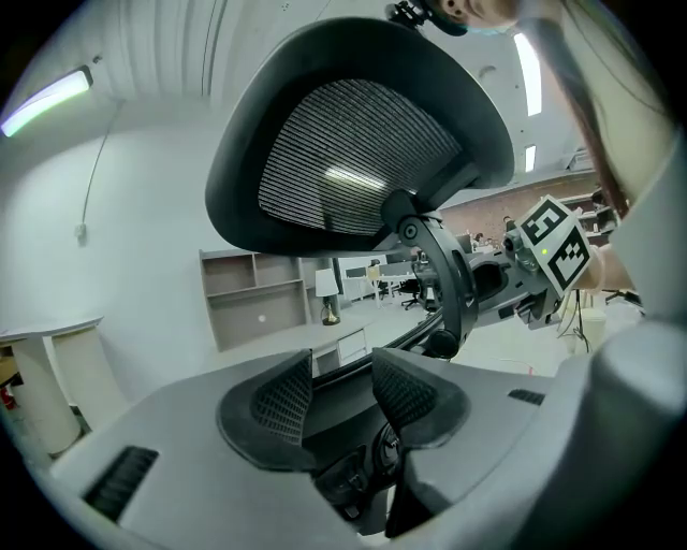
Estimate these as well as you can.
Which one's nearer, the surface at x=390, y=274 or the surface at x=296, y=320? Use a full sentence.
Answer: Weighing the surface at x=390, y=274 against the surface at x=296, y=320 for camera distance, the nearer is the surface at x=296, y=320.
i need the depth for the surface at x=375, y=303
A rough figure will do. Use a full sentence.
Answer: In this image, the depth of the surface at x=375, y=303 is roughly 14 ft.
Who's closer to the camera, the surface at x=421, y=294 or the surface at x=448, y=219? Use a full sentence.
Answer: Of the two, the surface at x=421, y=294 and the surface at x=448, y=219, the one nearest the camera is the surface at x=421, y=294.
